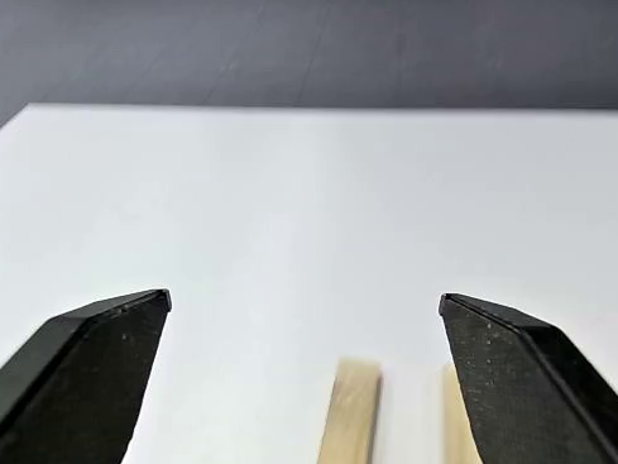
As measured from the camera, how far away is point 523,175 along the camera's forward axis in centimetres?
36.4

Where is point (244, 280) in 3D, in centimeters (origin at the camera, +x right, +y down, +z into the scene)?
(-5.2, 3.9, 30.4)

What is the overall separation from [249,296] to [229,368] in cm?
6.0

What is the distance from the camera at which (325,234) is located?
33.2 centimetres

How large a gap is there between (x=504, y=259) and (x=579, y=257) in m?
0.054

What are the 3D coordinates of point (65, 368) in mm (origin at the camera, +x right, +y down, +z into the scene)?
(-38, 21, 59)

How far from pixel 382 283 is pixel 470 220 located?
10.4cm

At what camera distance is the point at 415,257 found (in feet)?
0.999

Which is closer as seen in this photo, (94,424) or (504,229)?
(94,424)

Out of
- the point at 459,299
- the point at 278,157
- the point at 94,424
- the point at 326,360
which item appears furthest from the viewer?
the point at 278,157

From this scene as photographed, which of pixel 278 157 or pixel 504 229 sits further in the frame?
pixel 278 157

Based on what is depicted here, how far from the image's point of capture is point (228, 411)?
0.227 metres

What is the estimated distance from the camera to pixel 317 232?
33.6 cm

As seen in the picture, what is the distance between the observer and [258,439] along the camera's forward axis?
21.4 cm

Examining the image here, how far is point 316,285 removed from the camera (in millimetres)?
293

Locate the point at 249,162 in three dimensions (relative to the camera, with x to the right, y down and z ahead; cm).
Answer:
(-6.4, -7.4, 42.3)

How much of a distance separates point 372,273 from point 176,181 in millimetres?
235

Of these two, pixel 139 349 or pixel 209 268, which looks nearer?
pixel 139 349

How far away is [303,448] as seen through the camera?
0.683 ft

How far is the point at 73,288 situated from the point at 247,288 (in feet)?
0.473

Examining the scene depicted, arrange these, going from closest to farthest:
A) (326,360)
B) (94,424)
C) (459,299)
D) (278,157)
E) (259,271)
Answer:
(94,424) < (459,299) < (326,360) < (259,271) < (278,157)

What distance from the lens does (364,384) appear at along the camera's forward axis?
0.759 feet

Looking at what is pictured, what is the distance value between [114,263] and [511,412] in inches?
13.16
